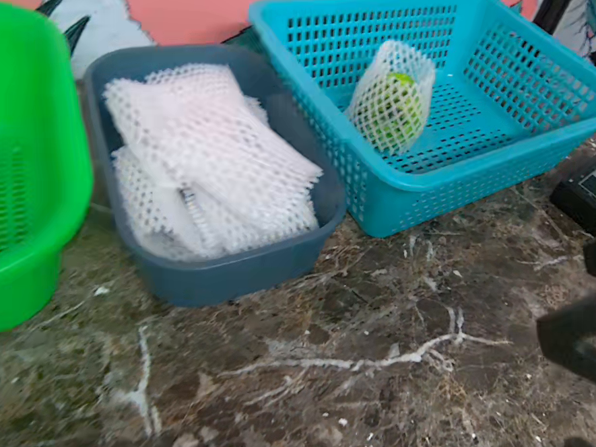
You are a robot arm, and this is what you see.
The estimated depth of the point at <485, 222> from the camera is 17.6 inches.
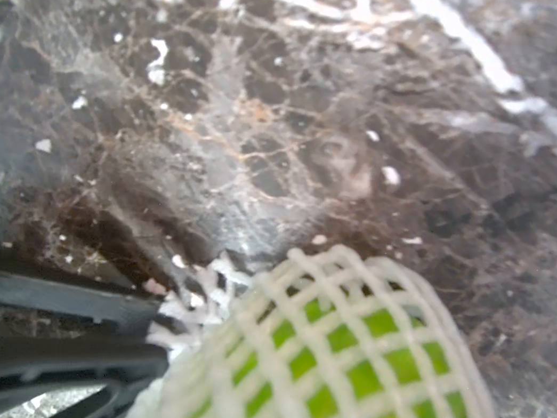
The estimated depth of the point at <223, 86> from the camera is 4.6 inches.
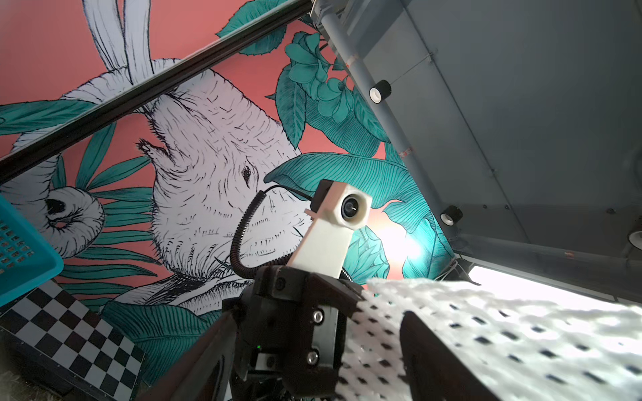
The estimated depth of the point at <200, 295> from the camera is 24.9 inches.
